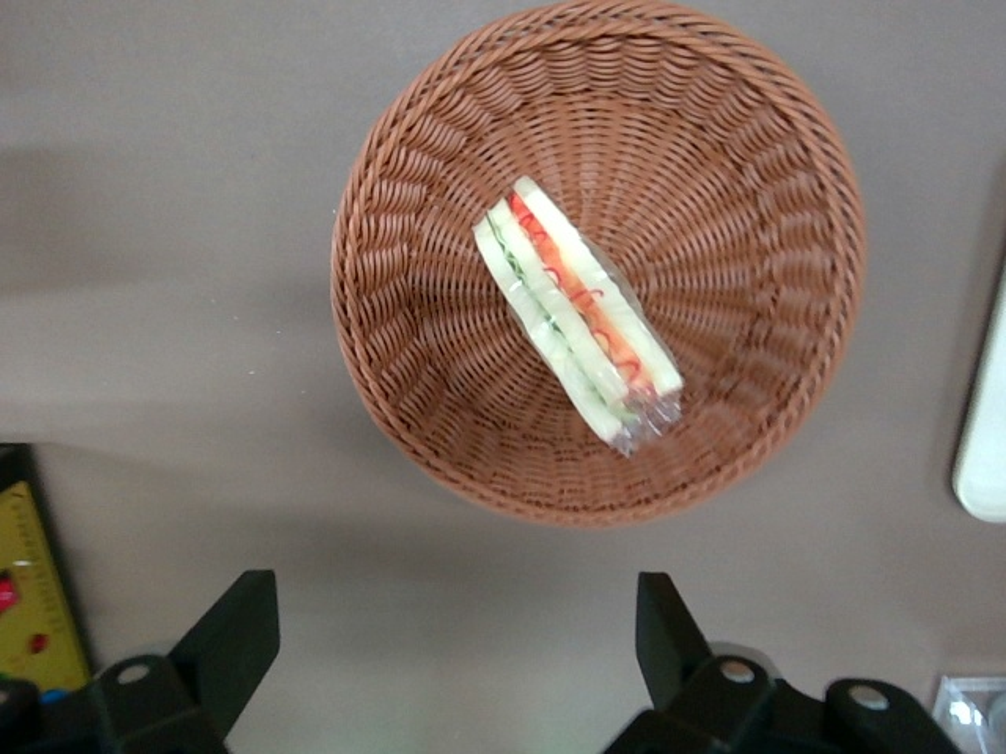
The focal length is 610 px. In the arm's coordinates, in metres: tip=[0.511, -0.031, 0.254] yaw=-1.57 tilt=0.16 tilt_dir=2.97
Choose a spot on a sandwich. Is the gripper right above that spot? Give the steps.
Sandwich: at (576, 313)
Spot straight below the gripper: (495, 350)
Gap right in the picture ~ 0.043 m
Gap up in the picture ~ 0.040 m
Picture right, in the arm's axes = (cos(yaw), sin(yaw)) = (cos(-1.57), sin(-1.57)) = (0.001, -1.000)
Picture up, in the arm's axes = (-sin(yaw), cos(yaw)) = (1.000, 0.001)
Move = gap right * picture right + gap up * picture up = 0.043 * (0.001, -1.000) + 0.040 * (1.000, 0.001) = (0.040, -0.043) m
Goal = tip + move = (0.511, -0.031) + (0.040, -0.043) = (0.551, -0.074) m
Length of the move = sqrt(0.040**2 + (-0.043)**2) = 0.059 m
Lined up (within 0.02 m)? 0.059 >= 0.02, so no
